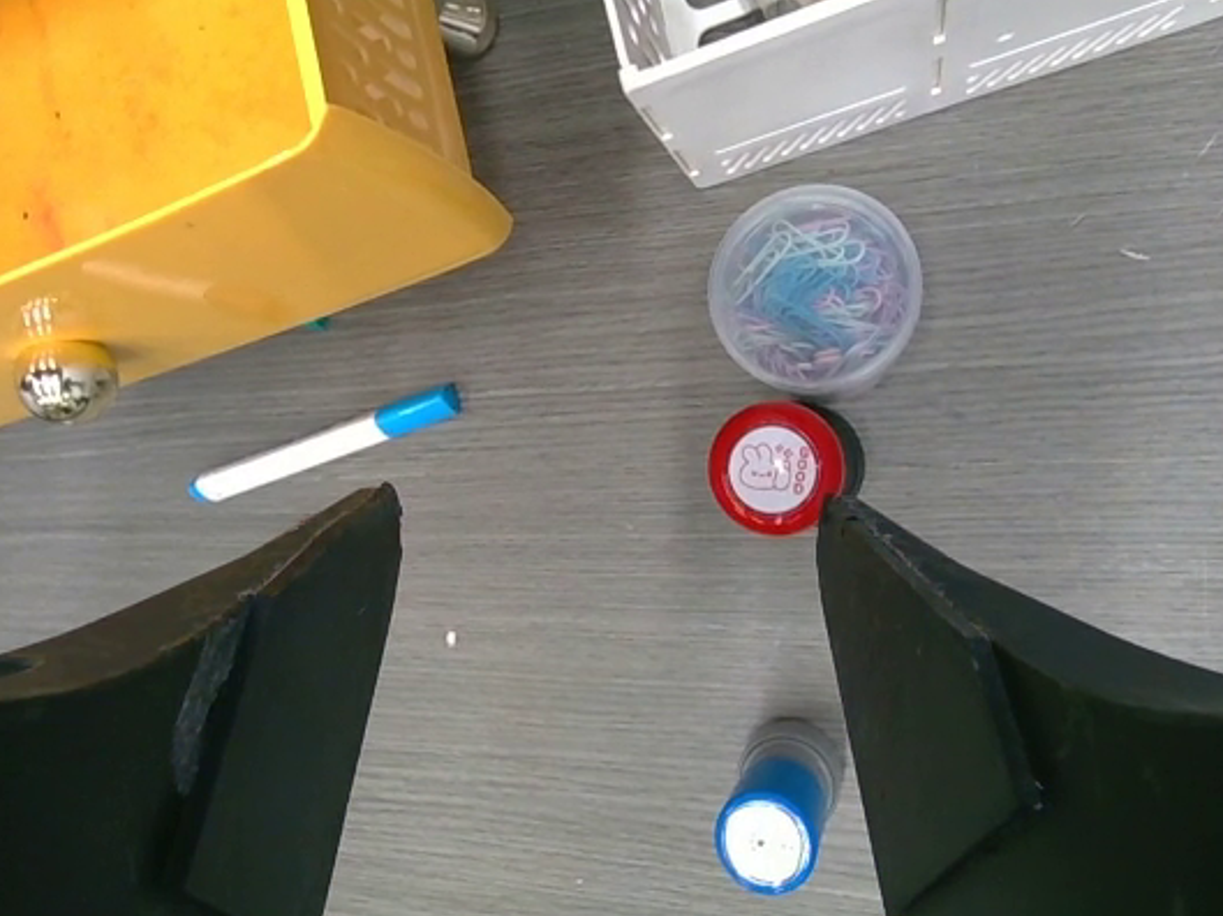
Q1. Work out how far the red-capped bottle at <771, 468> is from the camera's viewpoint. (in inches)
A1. ~9 inches

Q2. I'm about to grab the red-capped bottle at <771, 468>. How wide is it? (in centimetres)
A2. ~4 centimetres

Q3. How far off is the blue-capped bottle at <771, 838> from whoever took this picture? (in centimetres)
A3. ~24 centimetres

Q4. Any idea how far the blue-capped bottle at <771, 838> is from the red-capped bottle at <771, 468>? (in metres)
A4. ~0.10 metres

